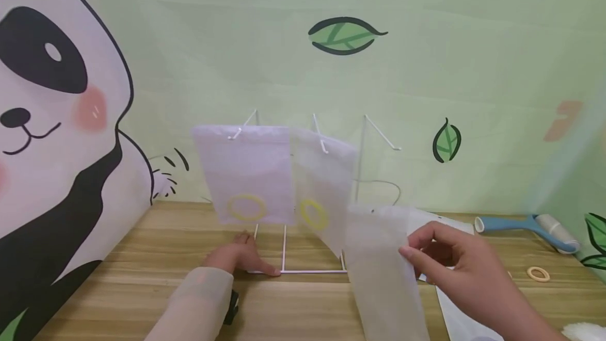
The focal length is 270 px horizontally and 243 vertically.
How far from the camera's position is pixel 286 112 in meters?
0.569

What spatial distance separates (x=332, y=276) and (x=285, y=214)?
0.163m

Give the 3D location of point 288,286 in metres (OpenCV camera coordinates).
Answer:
(-0.026, 0.239, 0.505)

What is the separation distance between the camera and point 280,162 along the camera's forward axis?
1.535 feet

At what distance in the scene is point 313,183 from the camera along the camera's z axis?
0.508 m

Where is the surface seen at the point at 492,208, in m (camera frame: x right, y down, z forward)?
(0.494, 0.109, 0.674)

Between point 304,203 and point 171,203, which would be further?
point 171,203

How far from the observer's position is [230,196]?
521 millimetres

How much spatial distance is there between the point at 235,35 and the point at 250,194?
1.042ft

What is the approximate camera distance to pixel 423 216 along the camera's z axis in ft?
2.263

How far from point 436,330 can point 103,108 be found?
0.690 meters

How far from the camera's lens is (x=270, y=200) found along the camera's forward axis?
20.41 inches

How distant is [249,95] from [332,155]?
24.4 centimetres

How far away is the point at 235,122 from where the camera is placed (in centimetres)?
57.7

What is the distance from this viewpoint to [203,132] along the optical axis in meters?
0.452

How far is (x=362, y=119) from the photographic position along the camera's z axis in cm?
57.1

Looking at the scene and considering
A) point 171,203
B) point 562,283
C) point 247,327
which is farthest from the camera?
point 171,203

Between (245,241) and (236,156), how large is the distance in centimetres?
21.1

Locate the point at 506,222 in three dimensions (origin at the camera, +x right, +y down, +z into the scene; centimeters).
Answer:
(49.2, 13.8, 62.3)

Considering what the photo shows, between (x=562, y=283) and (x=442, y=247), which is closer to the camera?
(x=442, y=247)

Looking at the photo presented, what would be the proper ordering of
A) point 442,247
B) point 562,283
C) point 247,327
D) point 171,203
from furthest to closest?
point 171,203 > point 562,283 > point 247,327 > point 442,247

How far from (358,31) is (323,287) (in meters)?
0.522
